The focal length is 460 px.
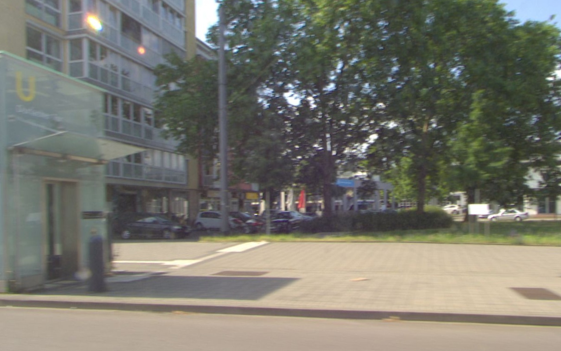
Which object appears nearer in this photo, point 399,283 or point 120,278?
point 399,283

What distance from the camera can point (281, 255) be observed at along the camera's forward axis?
47.8ft

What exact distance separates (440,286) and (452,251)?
6522 millimetres

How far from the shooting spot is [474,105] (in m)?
18.5

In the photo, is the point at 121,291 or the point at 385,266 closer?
the point at 121,291

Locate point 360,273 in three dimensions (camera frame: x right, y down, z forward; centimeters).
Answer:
(197, 233, 1098)

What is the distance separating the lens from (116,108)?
102 ft

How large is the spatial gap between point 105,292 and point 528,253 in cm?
1241

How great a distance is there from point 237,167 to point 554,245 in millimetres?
13606

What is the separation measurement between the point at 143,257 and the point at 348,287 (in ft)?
28.6

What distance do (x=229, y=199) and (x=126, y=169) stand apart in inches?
768

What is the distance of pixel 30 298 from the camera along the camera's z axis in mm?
8082

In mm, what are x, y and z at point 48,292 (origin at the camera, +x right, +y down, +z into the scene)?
(-4216, 2064, 8539)

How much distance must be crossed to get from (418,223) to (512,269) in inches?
811

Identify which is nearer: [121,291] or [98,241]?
[121,291]

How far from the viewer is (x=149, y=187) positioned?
3431cm

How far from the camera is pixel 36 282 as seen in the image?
10319 mm

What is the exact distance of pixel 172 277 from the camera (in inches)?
415

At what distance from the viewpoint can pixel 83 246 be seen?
351 inches

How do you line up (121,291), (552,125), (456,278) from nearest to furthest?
(121,291)
(456,278)
(552,125)

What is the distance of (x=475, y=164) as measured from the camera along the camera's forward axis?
1878cm

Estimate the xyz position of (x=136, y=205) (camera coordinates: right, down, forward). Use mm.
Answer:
(-10595, 2183, 34755)

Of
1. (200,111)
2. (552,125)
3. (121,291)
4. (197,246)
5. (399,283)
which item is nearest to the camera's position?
(121,291)
